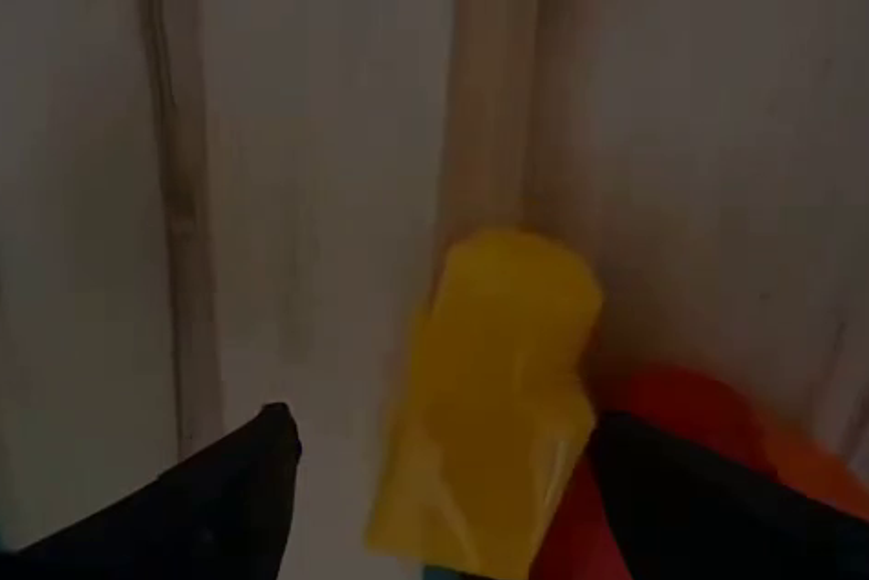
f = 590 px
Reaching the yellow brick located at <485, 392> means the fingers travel 0.004 m right, 0.013 m up and 0.008 m back.
